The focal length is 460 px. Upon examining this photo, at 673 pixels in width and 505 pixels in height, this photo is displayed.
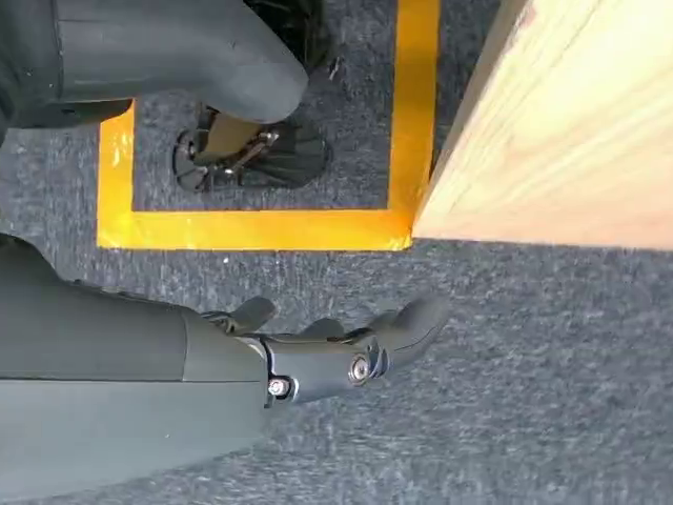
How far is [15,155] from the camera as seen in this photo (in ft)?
2.134

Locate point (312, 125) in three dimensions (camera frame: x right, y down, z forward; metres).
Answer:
(-0.033, -0.172, 0.619)

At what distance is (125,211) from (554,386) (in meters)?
0.631

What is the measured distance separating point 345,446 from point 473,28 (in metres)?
0.583

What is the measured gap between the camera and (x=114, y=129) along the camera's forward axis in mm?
641

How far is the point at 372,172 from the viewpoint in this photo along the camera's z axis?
616 mm

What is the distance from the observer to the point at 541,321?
0.602 meters

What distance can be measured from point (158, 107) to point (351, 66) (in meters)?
0.279

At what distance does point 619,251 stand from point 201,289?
55.8 centimetres

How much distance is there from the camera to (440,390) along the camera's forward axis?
608mm

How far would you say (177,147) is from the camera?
24.80 inches

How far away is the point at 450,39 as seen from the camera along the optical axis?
609 millimetres

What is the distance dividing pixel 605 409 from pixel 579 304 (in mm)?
139

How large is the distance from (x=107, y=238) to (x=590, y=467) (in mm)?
721

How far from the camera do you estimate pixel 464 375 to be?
23.87 inches

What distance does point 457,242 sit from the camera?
24.10 inches

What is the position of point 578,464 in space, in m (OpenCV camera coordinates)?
(0.313, 0.274, 0.594)

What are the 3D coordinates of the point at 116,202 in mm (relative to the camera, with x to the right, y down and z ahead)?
(-316, -72, 638)
